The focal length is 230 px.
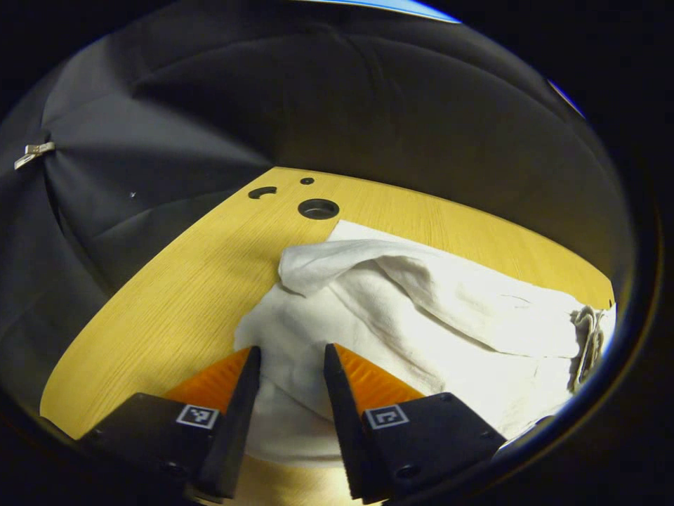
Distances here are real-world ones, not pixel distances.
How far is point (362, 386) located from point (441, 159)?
32.5 cm

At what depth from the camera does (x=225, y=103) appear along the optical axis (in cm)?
24.9

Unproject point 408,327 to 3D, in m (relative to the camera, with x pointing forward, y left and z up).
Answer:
(0.143, -0.051, -0.057)

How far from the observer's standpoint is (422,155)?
0.934 ft

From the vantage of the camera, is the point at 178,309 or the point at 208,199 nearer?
the point at 178,309

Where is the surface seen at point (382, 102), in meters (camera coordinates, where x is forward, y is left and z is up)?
(0.223, -0.070, 0.216)

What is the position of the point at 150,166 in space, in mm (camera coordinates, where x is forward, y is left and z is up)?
(285, 339, 195)

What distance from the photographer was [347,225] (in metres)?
0.262

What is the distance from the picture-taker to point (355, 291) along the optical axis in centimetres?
16.7

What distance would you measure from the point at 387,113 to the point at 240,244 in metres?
0.265

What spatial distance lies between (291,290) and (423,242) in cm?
17.1

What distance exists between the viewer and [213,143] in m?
0.318

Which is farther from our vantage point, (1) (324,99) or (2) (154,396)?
(1) (324,99)

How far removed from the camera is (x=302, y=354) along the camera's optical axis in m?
0.137

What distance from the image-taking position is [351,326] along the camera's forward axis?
0.156m

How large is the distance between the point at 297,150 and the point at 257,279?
268mm

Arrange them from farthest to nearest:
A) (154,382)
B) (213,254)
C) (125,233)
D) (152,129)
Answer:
1. (125,233)
2. (152,129)
3. (213,254)
4. (154,382)

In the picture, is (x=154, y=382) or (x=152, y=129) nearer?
(x=154, y=382)

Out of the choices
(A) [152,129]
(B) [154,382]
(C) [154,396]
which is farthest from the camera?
(A) [152,129]

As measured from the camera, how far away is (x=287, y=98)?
0.242 meters

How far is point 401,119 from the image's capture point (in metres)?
0.241

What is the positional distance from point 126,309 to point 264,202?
23.5 cm

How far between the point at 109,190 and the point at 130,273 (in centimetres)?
24.3
